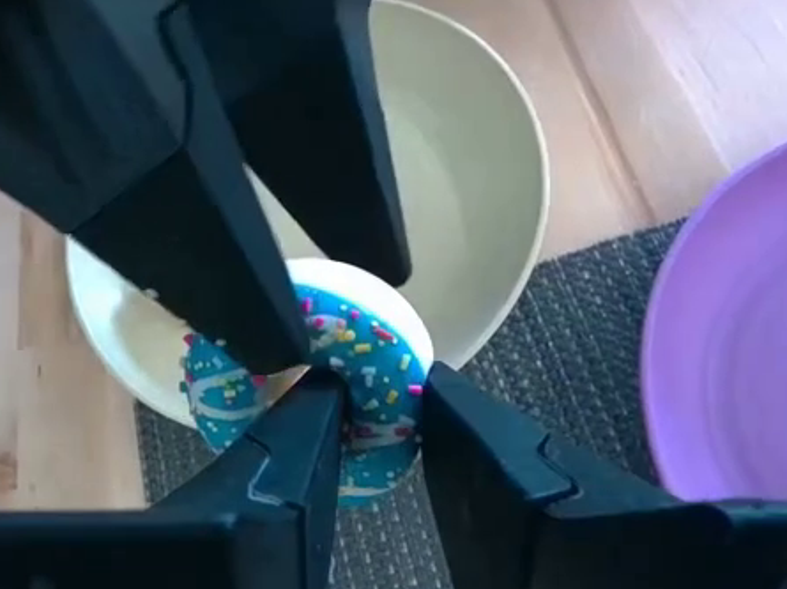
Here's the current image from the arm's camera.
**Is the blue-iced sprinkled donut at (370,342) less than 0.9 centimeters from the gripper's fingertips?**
Nope.

